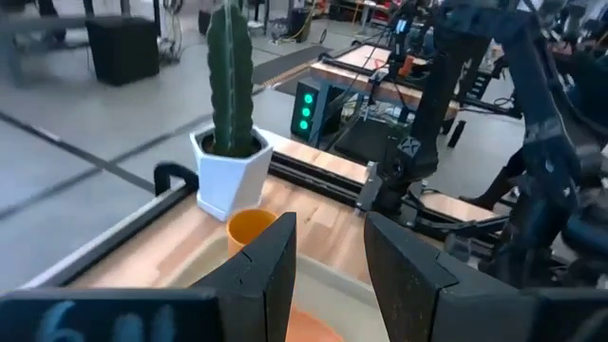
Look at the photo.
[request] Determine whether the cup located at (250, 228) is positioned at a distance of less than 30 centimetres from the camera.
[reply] Nope.
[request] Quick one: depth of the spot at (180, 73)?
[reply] 3.681 metres.
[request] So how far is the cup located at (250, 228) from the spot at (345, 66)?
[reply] 1.468 metres.
